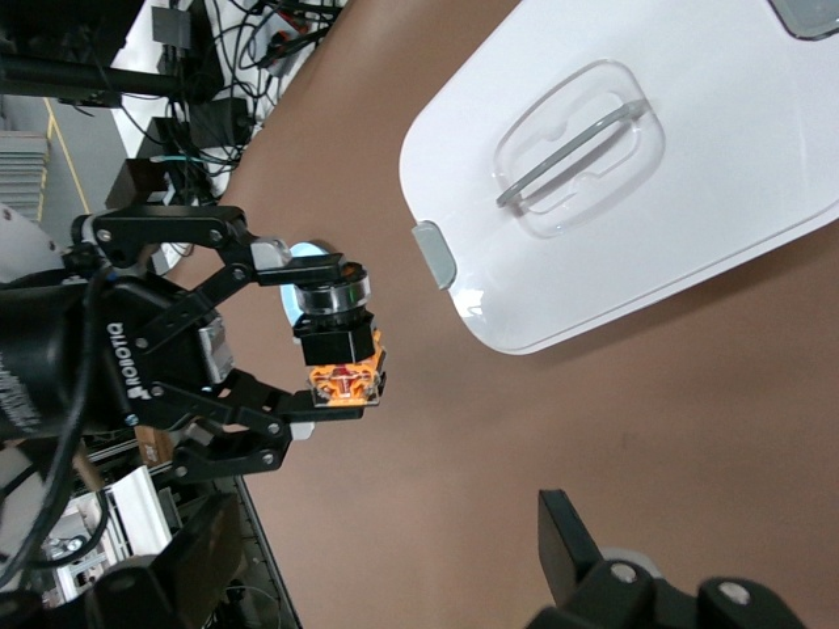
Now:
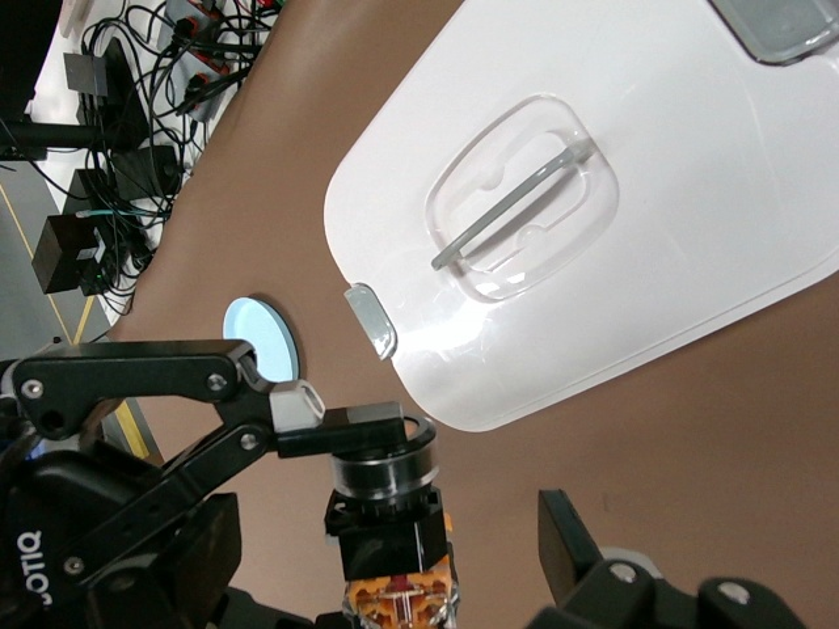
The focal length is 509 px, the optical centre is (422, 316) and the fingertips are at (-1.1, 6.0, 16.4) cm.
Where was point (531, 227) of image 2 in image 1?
[586, 174]
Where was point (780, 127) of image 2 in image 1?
[806, 93]
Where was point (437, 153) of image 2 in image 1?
[508, 107]
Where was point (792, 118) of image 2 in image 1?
[817, 85]
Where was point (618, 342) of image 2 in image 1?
[650, 274]
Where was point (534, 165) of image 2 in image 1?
[594, 118]
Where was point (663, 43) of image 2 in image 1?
[716, 18]
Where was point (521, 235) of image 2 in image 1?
[576, 180]
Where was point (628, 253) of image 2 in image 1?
[667, 198]
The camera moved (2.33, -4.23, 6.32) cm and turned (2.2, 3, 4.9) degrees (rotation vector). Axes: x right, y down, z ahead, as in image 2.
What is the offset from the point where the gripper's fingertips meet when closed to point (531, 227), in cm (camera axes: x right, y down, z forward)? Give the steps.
Same point in image 1: (586, 174)
Lens distortion: small
Corrected for the turn = (586, 174) rotated by (-2.2, -3, -4.9) degrees = (544, 185)
Shift in y = 185 − 227 = -42 px
Pixels from centre = 185 − 316 = -131 px
Depth = (focal length × move down − pixels from centre × move ahead) / shift = (509 × (-4.23) − (-131) × 6.32) / (-42) = (-2153.07 − (-827.92)) / (-42) = -1325.15 / (-42) = 31.6 cm
Right of the camera = (x − centre x) × depth / focal length = (531 − 422) × 31.6 / 509 = 6.8 cm
Down from the camera = (y − centre y) × depth / focal length = (227 − 316) × 31.6 / 509 = -5.5 cm
Offset = (right, down, depth) − fingertips = (6.8, -5.5, 31.6) − (-1.1, 6.0, 16.4) = (7.9, -11.5, 15.2) cm
Would closing now pinch that exact spot? no
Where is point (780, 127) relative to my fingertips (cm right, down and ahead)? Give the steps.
Same point in image 1: (806, 93)
Lens distortion: small
Corrected for the turn = (806, 93) rotated by (-2.2, -3, -4.9) degrees = (742, 94)
Shift in x = 742 − 780 = -38 px
Pixels from centre = 742 − 422 = 320 px
Depth = (focal length × move right − pixels from centre × move ahead) / shift = (509 × 2.33 − 320 × 6.32) / (-38) = (1185.97 − 2022.4) / (-38) = -836.43 / (-38) = 22.0 cm
Right of the camera ≈ 15.6 cm
Down from the camera ≈ -8.3 cm
Offset = (right, down, depth) − fingertips = (15.6, -8.3, 22.0) − (-1.1, 6.0, 16.4) = (16.7, -14.3, 5.6) cm
Would closing now pinch that exact spot? no
